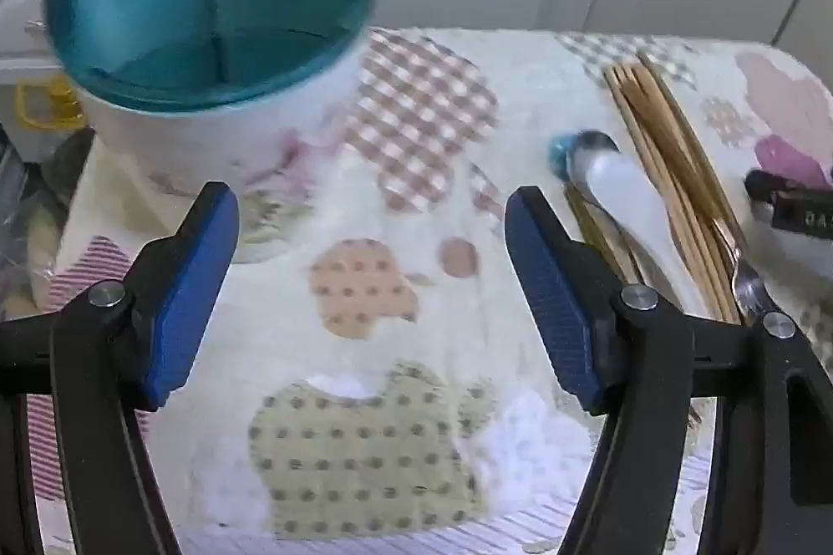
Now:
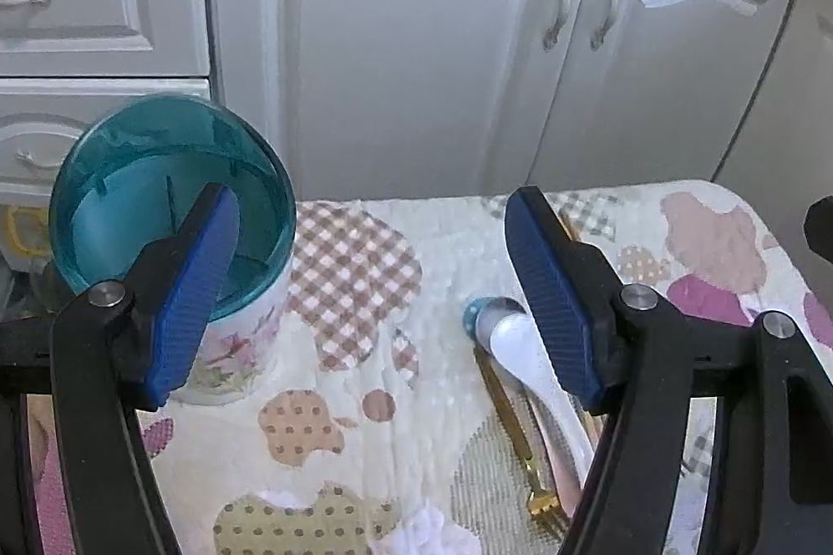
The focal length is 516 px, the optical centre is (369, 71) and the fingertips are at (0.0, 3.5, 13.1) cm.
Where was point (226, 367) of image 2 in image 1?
[273, 192]
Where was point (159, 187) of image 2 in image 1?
out of view
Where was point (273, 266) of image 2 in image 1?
[347, 34]
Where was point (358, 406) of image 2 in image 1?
[435, 259]
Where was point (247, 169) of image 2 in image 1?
out of view
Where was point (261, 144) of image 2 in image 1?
out of view
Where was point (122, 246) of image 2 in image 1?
[142, 41]
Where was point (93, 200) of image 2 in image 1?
out of view
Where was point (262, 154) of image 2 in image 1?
out of view
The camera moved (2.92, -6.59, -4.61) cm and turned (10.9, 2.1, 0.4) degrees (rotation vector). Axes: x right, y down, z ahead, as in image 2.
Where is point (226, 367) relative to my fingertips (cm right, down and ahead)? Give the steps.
Match in image 1: (273, 192)
Lens distortion: too large to triangulate
Estimated depth ≈ 21.4 cm
Right of the camera ≈ -7.0 cm
Down from the camera ≈ 14.4 cm
Offset = (right, down, depth) - fingertips = (-7.0, 14.4, 21.4) - (0.0, 3.5, 13.1) = (-7.0, 10.9, 8.3) cm
If I closed now, would that point be between the fingertips? no
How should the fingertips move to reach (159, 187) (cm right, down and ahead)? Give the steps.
Match in image 1: out of view, so can't triangulate
Estimated depth ≈ 26.5 cm
Right of the camera ≈ -11.7 cm
Down from the camera ≈ 6.4 cm
Offset = (right, down, depth) - fingertips = (-11.7, 6.4, 26.5) - (0.0, 3.5, 13.1) = (-11.7, 2.9, 13.4) cm
If I closed now, would that point be between the fingertips? no
